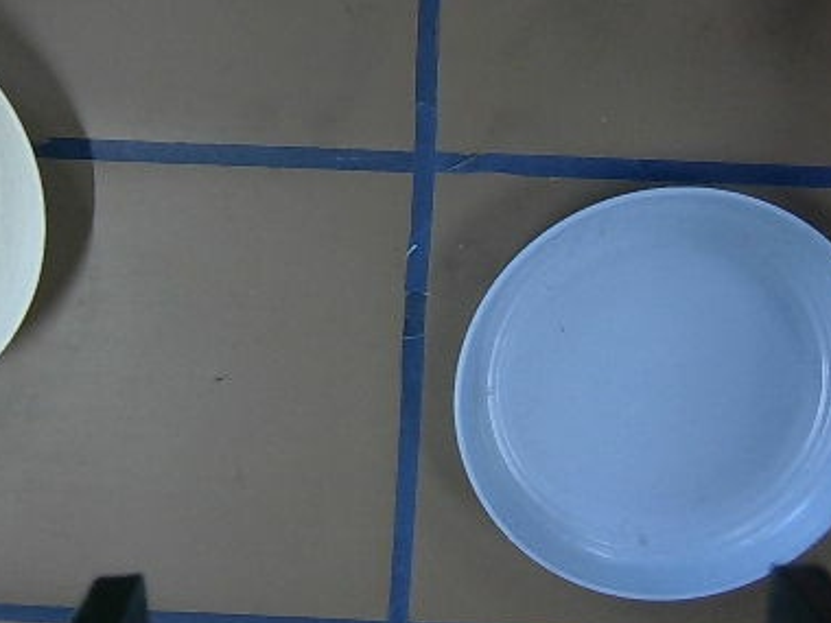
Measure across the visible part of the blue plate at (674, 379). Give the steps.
True size ≈ 19.9 cm
Opposite edges: (672, 189), (672, 597)
Apparent size = 597 - 189 = 408 px
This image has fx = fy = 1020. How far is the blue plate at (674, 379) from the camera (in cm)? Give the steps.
Depth = focal length × true size / apparent size = 1020 × 19.9 / 408 = 49.8 cm
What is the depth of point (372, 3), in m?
0.458
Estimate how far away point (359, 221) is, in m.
0.477
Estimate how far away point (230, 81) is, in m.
0.465
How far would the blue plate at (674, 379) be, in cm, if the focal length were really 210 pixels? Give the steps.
Depth = focal length × true size / apparent size = 210 × 19.9 / 408 = 10.2 cm
